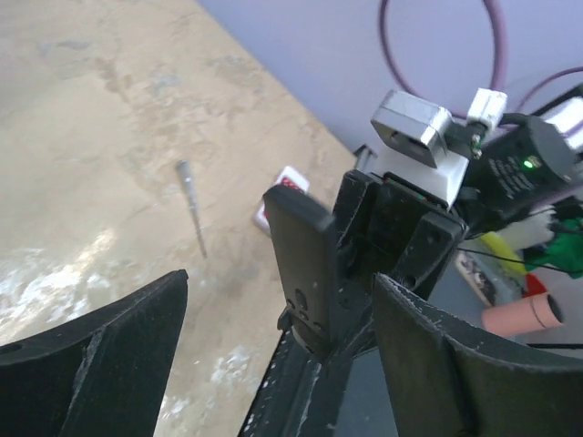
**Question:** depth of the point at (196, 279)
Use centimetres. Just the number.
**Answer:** 42.3

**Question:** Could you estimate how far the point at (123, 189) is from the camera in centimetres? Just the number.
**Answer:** 41.6

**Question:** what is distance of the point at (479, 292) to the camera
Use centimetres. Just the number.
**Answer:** 80.1

